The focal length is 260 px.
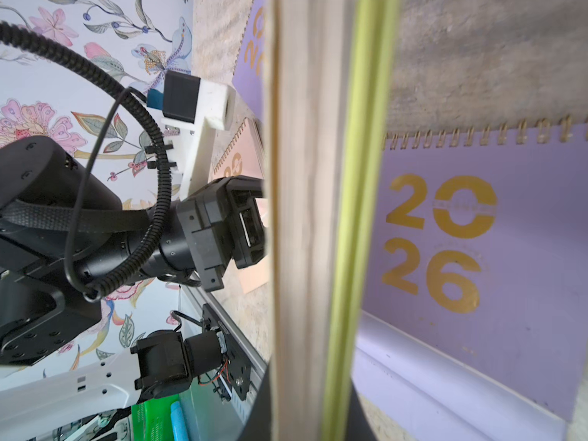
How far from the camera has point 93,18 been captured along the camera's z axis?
0.51m

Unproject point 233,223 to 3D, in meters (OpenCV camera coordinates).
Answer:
(-0.047, 0.001, 0.201)

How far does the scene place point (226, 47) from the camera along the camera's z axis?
44.3cm

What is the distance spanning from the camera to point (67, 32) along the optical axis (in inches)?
19.57

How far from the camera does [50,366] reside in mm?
614

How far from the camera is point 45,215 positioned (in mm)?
140

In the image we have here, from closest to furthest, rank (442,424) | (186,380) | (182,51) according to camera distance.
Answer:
(442,424), (186,380), (182,51)

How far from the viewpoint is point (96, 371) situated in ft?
1.20

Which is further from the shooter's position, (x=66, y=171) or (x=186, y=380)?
(x=186, y=380)

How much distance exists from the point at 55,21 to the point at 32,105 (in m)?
0.16

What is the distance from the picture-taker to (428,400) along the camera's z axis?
198 millimetres

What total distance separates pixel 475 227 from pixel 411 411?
148 mm

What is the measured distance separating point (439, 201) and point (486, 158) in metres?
0.04

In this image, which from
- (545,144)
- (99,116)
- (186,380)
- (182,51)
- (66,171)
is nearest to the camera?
(545,144)

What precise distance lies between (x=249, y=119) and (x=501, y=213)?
32.5 cm

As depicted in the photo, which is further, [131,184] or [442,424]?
[131,184]

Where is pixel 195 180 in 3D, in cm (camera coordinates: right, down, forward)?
(-7.5, -2.9, 19.8)

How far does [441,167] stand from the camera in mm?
170

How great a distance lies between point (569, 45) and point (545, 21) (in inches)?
0.71

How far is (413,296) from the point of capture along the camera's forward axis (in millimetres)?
189

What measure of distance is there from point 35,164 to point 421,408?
11.83 inches

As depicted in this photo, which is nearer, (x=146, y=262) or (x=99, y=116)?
(x=146, y=262)

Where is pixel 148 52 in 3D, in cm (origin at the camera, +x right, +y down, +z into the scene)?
(-33.2, -35.9, 58.1)
